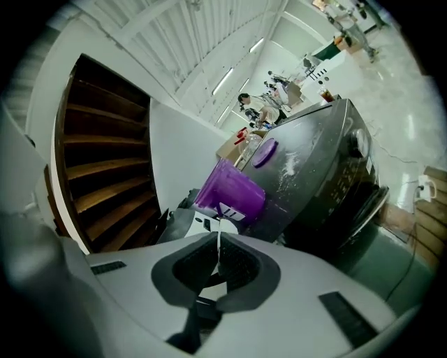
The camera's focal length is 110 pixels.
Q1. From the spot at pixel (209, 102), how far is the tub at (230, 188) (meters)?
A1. Best guess: 4.242 meters.

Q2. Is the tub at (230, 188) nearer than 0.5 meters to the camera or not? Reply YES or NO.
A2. YES

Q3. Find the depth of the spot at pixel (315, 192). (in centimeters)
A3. It's about 14.9 centimeters away.

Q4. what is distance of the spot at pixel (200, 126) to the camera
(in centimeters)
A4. The camera is 145.7 centimeters from the spot at pixel (200, 126).

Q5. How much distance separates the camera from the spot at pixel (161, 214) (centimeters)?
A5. Its depth is about 172.0 centimeters.

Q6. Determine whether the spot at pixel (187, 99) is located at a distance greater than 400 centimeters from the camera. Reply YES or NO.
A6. NO

